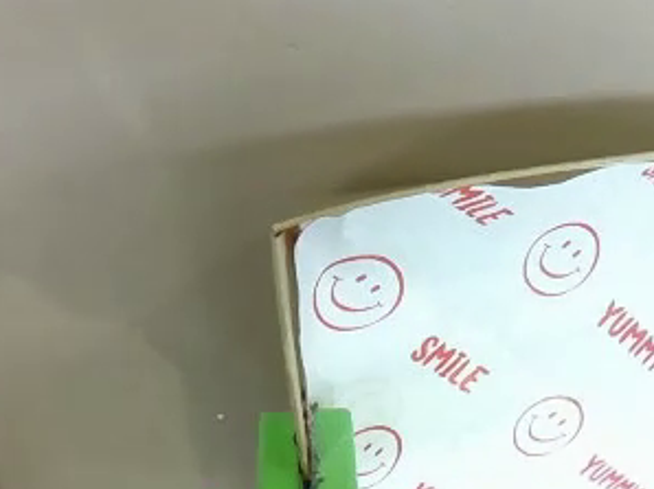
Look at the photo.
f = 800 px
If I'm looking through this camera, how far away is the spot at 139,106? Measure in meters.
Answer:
approx. 0.144 meters
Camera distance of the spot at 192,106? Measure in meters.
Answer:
approx. 0.145 meters
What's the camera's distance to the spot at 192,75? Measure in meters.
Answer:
approx. 0.143 meters
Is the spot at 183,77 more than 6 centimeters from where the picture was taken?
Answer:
yes
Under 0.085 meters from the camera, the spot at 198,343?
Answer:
no
